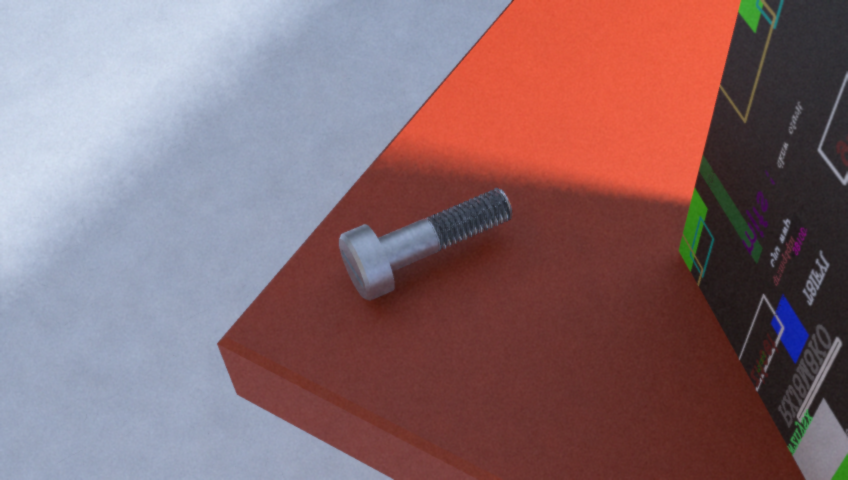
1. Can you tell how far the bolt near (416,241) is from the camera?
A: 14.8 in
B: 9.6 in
B: 9.6 in
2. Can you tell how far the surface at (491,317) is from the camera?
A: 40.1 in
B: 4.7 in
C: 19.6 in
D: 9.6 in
D: 9.6 in
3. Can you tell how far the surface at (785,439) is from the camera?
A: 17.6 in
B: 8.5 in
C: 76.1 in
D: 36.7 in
B: 8.5 in
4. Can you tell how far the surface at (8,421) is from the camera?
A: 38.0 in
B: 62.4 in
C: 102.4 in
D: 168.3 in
A: 38.0 in
